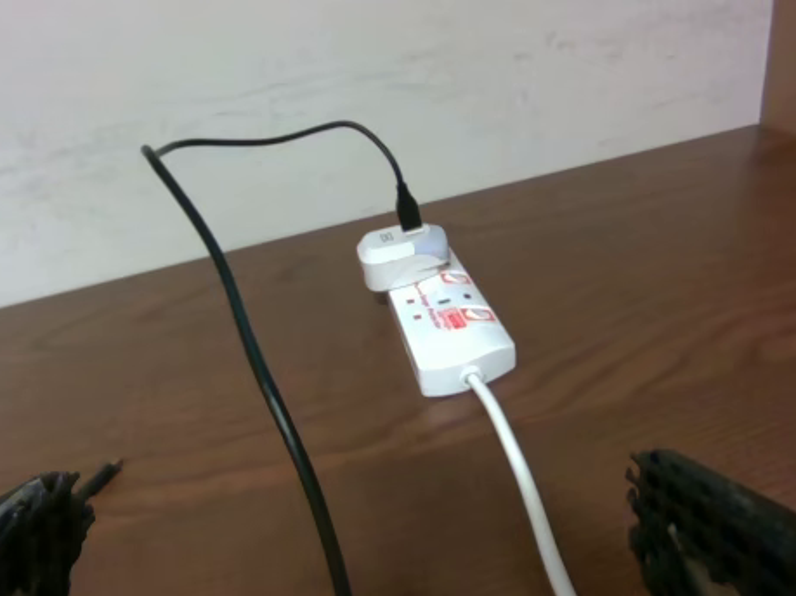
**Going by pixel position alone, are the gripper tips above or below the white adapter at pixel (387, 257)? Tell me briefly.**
The gripper tips appear below the white adapter at pixel (387, 257) in the image.

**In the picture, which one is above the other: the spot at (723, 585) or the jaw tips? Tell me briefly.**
In the picture, the jaw tips are above the spot at (723, 585).

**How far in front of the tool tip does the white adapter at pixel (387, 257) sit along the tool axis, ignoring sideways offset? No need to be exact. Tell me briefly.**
13 inches more.

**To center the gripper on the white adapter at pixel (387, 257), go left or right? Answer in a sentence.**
It's right for the white adapter at pixel (387, 257).

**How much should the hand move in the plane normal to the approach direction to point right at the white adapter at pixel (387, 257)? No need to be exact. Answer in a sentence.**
You'd move 1 inch to the right and 3 inches down.

